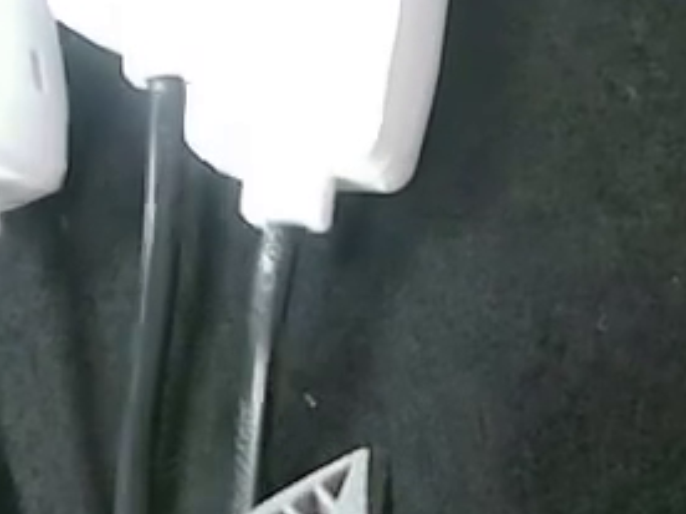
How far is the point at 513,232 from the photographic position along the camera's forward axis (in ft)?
0.506

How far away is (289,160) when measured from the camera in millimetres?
152

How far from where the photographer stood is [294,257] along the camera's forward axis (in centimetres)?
15.5

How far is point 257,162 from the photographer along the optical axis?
153 millimetres

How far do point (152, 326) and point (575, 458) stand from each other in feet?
0.217

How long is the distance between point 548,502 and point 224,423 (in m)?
0.050

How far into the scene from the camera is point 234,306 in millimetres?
170

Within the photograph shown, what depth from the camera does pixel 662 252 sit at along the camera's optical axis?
14.5 centimetres

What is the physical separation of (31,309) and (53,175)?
2.2 cm

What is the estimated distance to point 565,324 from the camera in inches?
5.85

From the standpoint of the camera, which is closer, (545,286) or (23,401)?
(545,286)

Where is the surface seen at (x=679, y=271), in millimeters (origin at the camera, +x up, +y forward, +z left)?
(-2, 144, -44)

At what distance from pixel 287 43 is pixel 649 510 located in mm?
77

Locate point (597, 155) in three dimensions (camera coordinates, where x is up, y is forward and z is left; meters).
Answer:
(0.014, 0.152, -0.035)

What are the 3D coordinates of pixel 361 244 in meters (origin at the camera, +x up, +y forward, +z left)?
(0.002, 0.163, -0.003)

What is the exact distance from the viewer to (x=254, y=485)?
0.153 meters

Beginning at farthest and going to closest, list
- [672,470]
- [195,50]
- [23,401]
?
[23,401] > [195,50] > [672,470]

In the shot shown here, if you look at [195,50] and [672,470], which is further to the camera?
[195,50]

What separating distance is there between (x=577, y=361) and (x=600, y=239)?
0.017 metres

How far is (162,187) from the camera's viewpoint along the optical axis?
0.173 meters

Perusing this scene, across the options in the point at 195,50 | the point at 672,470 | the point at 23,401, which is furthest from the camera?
the point at 23,401

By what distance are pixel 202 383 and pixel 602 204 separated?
0.064m

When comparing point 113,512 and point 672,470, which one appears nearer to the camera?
point 672,470
